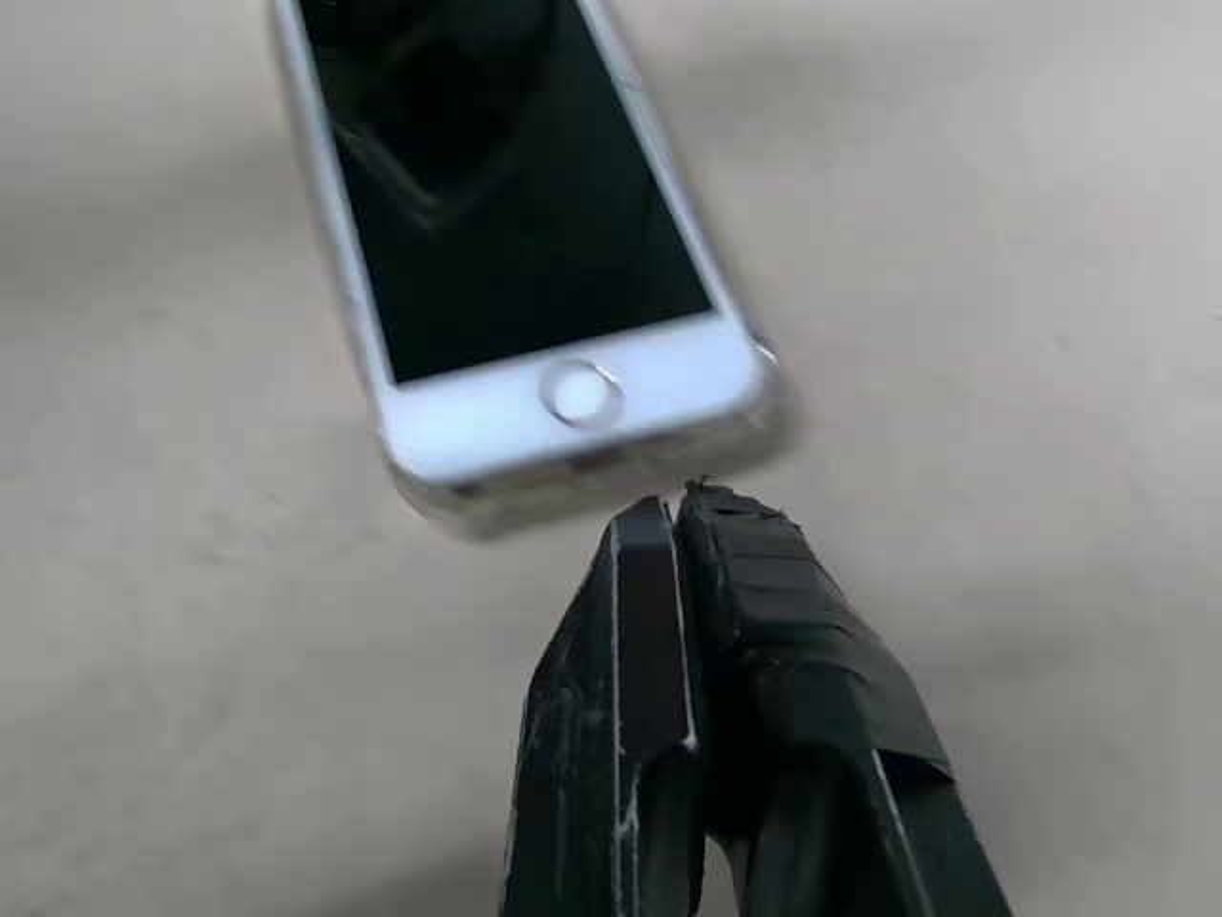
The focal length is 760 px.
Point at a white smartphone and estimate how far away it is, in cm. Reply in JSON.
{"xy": [554, 342], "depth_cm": 11.4}
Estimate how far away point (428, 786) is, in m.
0.100
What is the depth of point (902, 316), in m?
0.133
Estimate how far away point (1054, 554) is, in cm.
12.0
